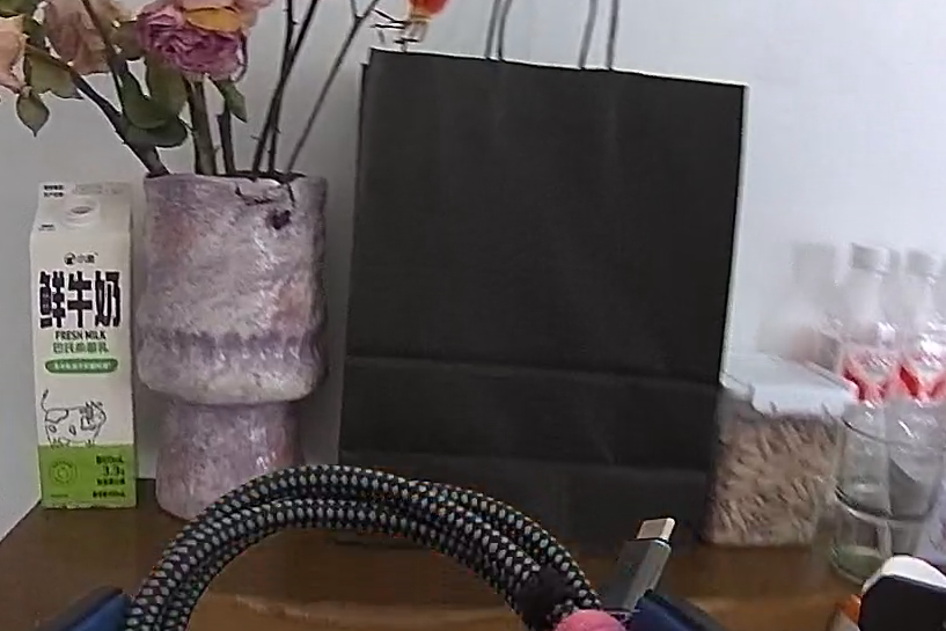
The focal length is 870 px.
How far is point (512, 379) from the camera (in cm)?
56.6
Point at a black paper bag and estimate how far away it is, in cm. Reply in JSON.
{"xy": [544, 220], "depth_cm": 54.8}
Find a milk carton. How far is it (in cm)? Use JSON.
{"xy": [81, 220], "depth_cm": 56.6}
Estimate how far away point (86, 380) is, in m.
0.587
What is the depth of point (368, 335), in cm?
56.0
